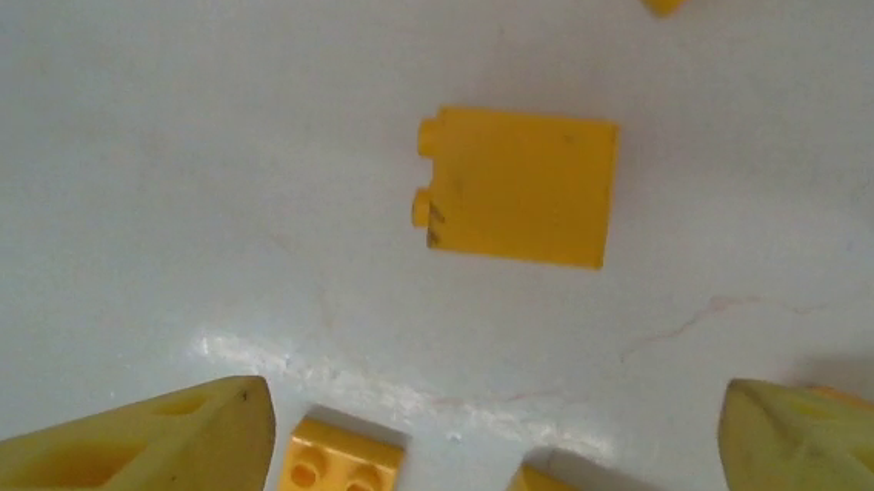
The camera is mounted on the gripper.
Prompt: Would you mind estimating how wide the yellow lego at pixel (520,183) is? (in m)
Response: Somewhere near 0.038 m.

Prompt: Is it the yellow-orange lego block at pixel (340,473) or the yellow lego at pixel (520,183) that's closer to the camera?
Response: The yellow lego is in front.

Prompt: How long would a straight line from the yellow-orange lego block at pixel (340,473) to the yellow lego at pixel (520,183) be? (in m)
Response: Just about 0.100 m.

